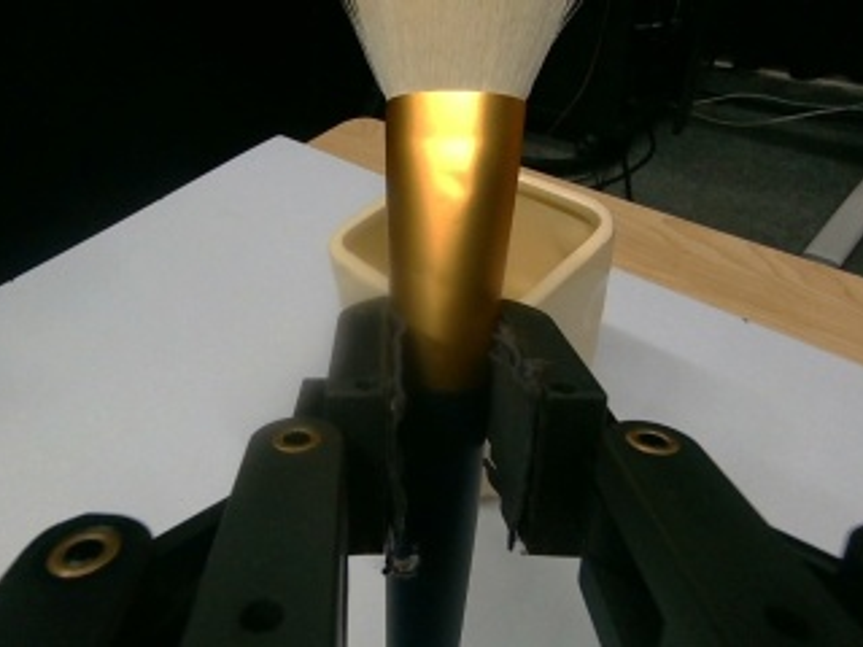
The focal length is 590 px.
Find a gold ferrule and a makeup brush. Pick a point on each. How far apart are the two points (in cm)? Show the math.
Gold ferrule: at (451, 128), depth ≈ 8.1 cm
Makeup brush: at (457, 52), depth ≈ 7.8 cm
Gap in the image plane ≈ 0.9 cm
Depth gap = 8.1 - 7.8 = 0.3 cm
Distance = √(gap in the image plane² + depth gap²) = √(0.9² + 0.3²) = 0.9 cm
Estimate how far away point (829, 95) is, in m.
1.68
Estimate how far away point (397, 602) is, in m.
0.11
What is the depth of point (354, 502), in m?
0.08
